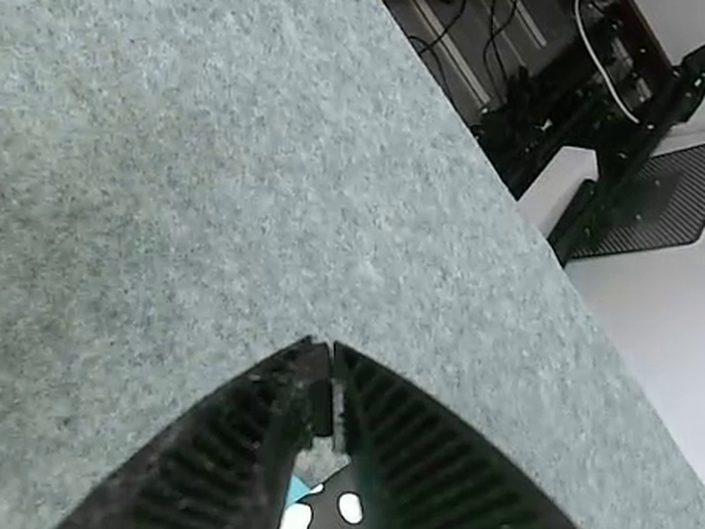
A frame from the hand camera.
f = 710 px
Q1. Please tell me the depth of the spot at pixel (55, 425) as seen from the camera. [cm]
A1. 28.4 centimetres.

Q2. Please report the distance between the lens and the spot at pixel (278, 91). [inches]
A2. 13.9 inches.

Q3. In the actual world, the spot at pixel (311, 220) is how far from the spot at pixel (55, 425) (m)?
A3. 0.146 metres.

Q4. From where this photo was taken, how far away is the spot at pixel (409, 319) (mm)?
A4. 376 millimetres.

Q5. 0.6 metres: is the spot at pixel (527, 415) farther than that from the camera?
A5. No.

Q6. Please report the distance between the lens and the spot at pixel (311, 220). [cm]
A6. 35.4 centimetres.

